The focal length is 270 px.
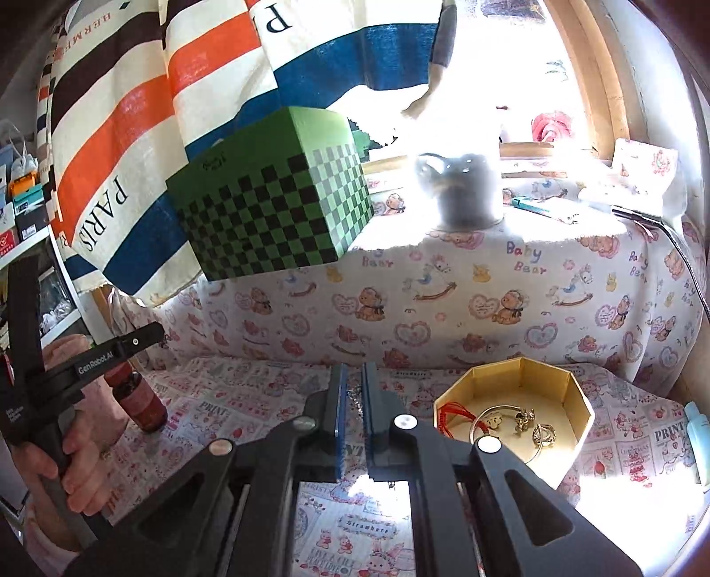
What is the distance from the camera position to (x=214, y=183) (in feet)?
0.682

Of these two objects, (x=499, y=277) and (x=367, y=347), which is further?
(x=367, y=347)

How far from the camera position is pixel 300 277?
26.8 centimetres

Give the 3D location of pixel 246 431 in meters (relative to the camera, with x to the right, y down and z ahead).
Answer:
(-0.114, 0.142, 0.252)

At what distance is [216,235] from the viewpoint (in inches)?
9.54

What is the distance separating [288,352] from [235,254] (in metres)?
0.148

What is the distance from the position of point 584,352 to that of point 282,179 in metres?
0.333

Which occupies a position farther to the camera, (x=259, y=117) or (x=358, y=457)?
(x=259, y=117)

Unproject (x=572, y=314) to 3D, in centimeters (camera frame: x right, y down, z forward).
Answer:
(20.2, 1.4, 19.1)

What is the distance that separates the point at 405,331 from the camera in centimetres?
26.1

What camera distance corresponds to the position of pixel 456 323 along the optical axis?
0.239 meters

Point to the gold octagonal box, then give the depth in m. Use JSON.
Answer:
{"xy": [573, 395], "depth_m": 0.153}

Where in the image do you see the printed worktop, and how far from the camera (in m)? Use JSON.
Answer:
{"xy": [249, 400], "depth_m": 0.294}

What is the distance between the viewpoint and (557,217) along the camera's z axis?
0.181m

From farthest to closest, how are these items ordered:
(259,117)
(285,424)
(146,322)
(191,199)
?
(146,322)
(259,117)
(191,199)
(285,424)

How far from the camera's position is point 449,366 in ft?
0.880

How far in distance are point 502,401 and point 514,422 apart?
1.07 inches

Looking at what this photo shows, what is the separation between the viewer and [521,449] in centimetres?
15.8

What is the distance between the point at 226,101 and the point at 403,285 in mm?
312
